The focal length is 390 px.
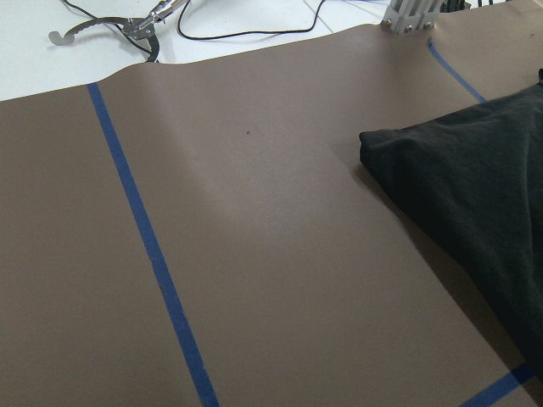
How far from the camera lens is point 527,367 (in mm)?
286

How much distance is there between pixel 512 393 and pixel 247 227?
22.6 centimetres

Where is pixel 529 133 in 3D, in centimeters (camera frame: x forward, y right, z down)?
(42.3, 27.7, -7.8)

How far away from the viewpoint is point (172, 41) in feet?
2.027

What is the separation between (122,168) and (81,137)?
53 millimetres

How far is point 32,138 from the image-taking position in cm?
34.9

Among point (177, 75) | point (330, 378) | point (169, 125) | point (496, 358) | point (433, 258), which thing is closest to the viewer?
point (330, 378)

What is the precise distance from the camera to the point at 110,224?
31.1cm

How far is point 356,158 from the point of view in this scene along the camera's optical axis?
382mm

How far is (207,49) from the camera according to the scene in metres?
0.618

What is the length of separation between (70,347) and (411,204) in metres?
0.289

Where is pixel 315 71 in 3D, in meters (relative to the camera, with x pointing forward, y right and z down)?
(0.447, 0.049, -0.152)

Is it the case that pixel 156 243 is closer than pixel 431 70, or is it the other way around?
pixel 156 243

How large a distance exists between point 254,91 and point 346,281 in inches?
8.88

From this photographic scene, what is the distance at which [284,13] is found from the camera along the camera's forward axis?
2.297 feet

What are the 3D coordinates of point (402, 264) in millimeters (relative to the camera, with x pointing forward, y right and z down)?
(321, 106, 48)

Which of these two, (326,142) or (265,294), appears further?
(326,142)

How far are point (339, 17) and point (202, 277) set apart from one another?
60.2 centimetres

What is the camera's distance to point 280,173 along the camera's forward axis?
36.0 cm

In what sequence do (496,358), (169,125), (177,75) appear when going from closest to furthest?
(496,358) < (169,125) < (177,75)

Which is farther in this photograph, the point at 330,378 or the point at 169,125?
the point at 169,125

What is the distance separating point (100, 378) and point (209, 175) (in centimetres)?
17.8

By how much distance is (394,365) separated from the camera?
0.275 meters
